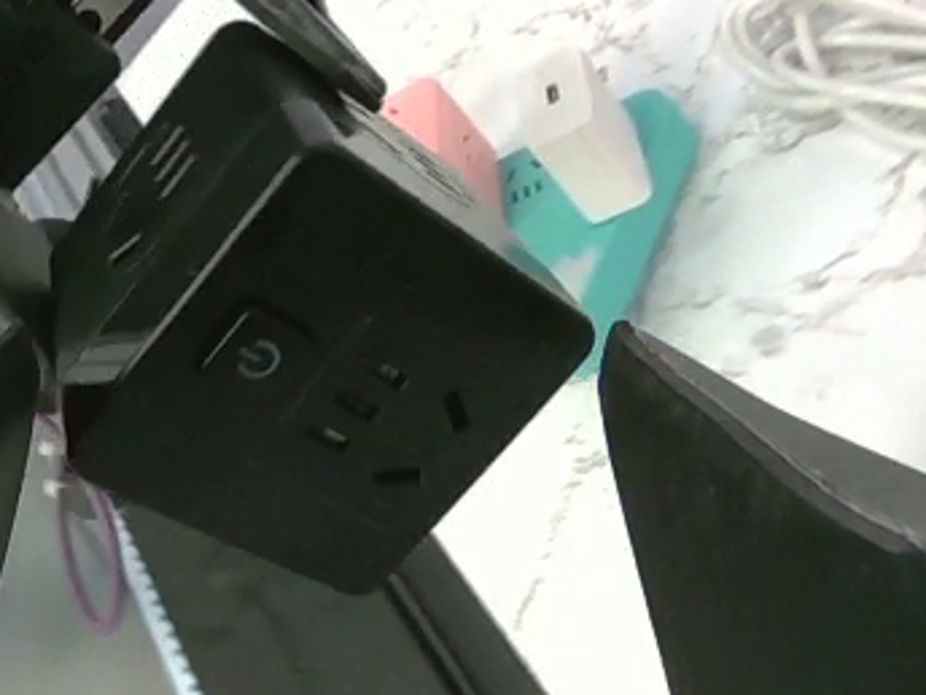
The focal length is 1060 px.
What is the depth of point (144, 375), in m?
0.139
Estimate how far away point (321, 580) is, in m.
0.164
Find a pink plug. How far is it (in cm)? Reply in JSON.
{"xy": [421, 106], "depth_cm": 48.3}
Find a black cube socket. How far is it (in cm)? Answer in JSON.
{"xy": [308, 335], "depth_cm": 14.3}
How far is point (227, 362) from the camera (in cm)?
14.1
